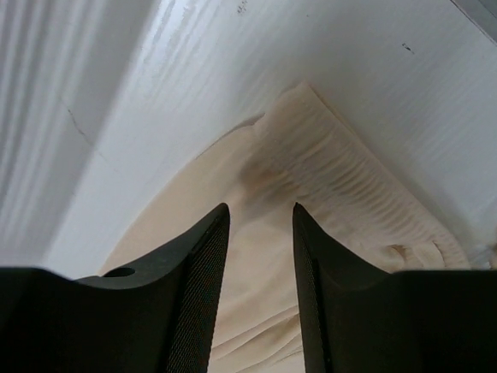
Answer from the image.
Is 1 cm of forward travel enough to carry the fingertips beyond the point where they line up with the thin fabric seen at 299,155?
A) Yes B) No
B
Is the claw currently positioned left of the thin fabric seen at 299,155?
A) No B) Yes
B
